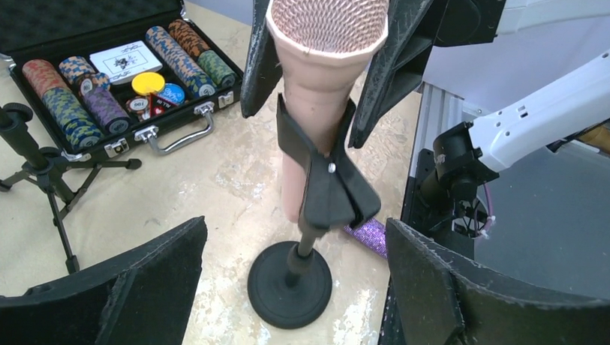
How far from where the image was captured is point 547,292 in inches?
2.66

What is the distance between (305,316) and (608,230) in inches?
23.43

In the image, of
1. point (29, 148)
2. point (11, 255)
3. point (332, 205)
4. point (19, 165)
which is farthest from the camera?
point (19, 165)

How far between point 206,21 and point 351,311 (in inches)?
24.96

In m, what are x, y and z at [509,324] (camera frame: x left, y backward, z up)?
(-0.036, -0.056, -0.027)

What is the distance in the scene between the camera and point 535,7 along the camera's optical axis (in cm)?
24.2

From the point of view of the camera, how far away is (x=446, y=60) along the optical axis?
65.8 centimetres

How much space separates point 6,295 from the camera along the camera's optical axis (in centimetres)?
36.3

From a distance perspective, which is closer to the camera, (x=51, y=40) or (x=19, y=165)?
(x=19, y=165)

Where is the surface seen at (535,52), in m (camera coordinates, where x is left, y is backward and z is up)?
(-0.429, -0.585, 0.224)

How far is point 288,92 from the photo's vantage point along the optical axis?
6.02 inches

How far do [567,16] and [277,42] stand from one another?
0.864ft

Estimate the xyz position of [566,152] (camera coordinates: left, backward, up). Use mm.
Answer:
(-568, -680, 43)

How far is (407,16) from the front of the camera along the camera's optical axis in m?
0.138

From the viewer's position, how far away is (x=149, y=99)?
517 mm

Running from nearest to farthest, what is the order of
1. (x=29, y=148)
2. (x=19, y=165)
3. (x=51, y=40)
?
(x=29, y=148)
(x=19, y=165)
(x=51, y=40)

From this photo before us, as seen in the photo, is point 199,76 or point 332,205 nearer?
point 332,205

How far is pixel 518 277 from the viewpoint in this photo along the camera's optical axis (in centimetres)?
49.3

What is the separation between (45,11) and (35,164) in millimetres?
309

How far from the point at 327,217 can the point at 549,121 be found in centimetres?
33.9

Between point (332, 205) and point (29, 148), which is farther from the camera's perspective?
point (29, 148)

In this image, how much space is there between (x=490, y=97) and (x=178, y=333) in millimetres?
757

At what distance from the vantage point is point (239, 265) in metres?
0.429
